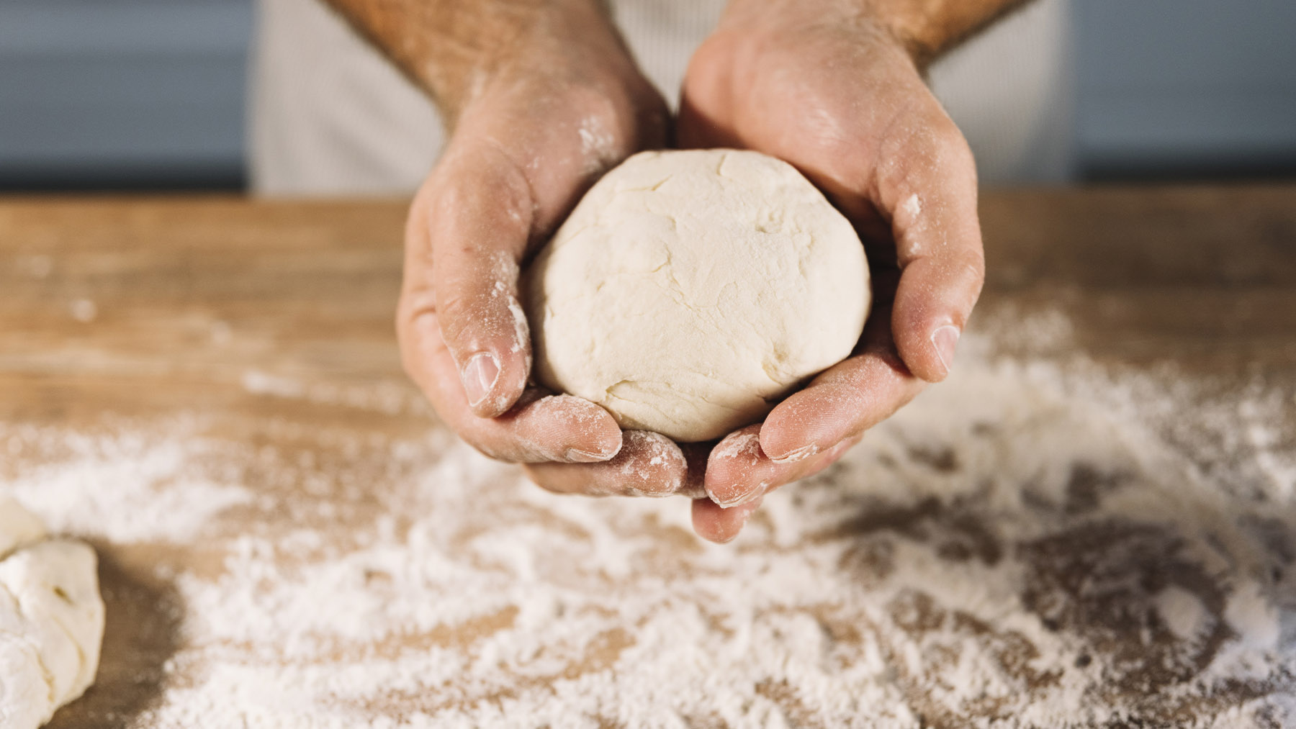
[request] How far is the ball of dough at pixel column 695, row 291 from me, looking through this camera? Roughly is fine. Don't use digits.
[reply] Four hundred one millimetres.
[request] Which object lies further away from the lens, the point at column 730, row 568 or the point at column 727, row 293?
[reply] The point at column 730, row 568.
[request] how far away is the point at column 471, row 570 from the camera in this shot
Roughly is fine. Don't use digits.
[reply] Four hundred eighty millimetres.
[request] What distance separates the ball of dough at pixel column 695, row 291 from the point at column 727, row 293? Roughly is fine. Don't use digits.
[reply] Ten millimetres.
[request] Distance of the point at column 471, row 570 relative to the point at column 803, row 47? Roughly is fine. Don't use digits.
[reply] Two hundred thirty-four millimetres.
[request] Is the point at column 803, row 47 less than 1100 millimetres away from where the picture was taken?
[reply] Yes.
